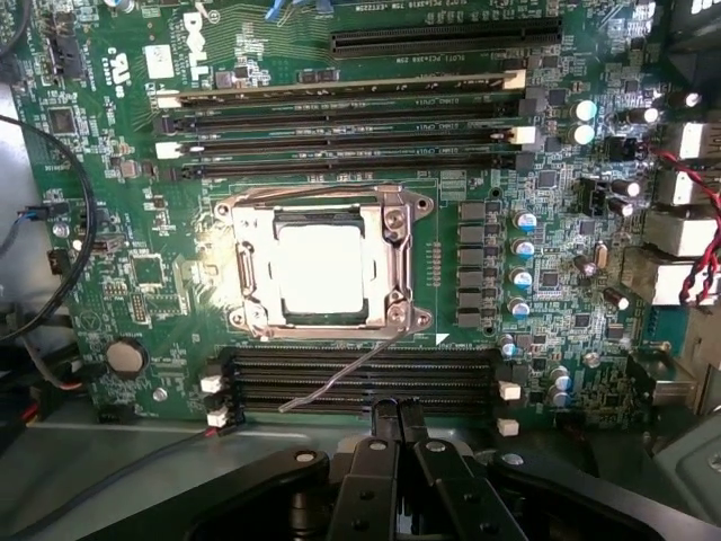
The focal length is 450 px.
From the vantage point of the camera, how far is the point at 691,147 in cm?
16.9

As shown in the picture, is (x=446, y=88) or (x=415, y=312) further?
(x=415, y=312)

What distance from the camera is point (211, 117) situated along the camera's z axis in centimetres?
19.7

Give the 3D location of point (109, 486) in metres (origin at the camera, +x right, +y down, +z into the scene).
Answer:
(-0.119, 0.101, 0.209)

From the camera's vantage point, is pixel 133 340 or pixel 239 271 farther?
pixel 133 340

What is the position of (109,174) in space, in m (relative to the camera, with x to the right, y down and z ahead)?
(-0.122, -0.049, 0.214)

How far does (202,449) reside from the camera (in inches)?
9.14

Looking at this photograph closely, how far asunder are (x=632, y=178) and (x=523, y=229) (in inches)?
2.02

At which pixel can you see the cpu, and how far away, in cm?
(322, 264), 20.8 cm

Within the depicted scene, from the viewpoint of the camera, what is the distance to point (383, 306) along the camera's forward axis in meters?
0.21

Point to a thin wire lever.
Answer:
(330, 383)

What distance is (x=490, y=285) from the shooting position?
0.21 m

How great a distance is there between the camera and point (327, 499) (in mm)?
99

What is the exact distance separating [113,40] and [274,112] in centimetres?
7.9

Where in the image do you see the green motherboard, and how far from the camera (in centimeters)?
(147, 283), 23.0 centimeters

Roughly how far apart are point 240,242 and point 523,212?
5.14 inches

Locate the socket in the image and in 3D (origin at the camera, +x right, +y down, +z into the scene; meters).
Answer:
(393, 220), at (0.015, -0.025, 0.201)

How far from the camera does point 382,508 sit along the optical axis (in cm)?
7.8

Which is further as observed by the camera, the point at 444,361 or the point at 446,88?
the point at 444,361

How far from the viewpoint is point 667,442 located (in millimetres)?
183

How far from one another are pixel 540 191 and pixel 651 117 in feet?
0.16
